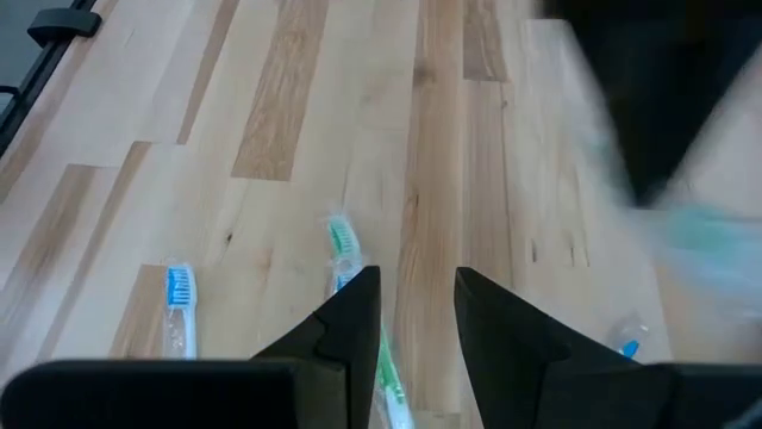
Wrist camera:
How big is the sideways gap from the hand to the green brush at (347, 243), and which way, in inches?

Estimate: 1.4 in to the left.

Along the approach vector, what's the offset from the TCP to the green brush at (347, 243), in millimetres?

About 149 mm, forward only.

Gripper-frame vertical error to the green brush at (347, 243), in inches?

Move 2.2 in down.

